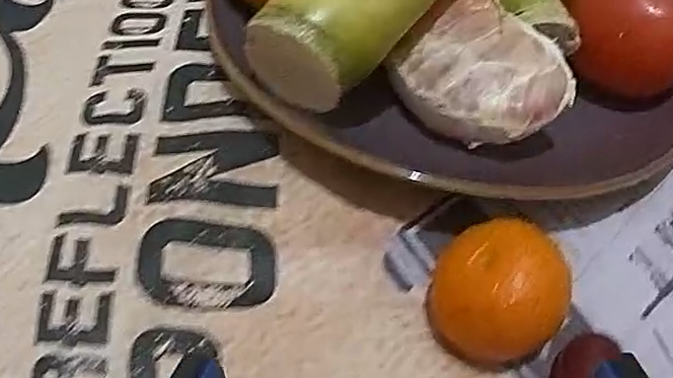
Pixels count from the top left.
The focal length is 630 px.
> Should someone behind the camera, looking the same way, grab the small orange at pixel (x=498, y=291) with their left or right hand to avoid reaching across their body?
right
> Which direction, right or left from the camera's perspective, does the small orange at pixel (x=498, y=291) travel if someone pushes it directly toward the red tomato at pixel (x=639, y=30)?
right
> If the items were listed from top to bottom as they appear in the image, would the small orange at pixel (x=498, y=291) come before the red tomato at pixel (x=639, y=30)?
no
